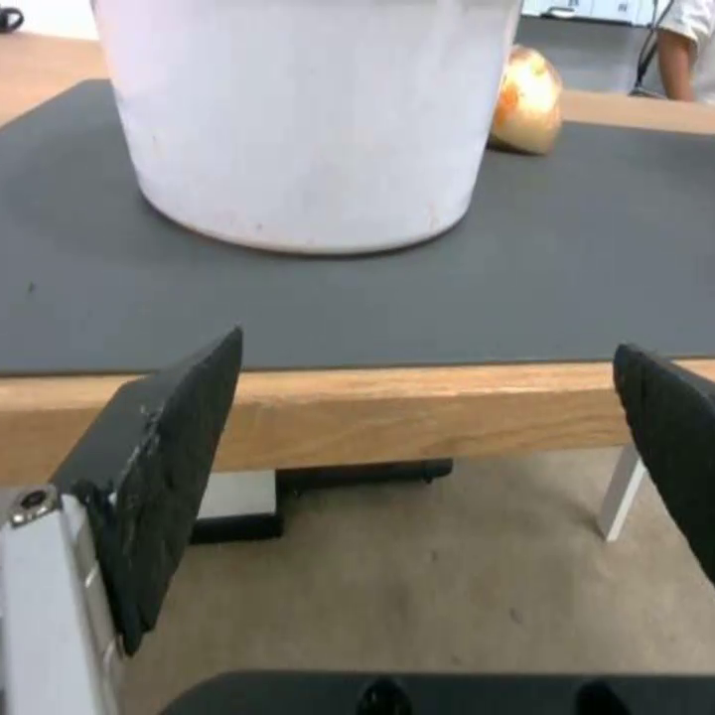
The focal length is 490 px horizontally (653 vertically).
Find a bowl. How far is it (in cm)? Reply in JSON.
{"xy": [310, 119], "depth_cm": 20.0}
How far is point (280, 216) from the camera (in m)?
0.221
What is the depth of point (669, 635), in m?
1.074
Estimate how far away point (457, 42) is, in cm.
20.4
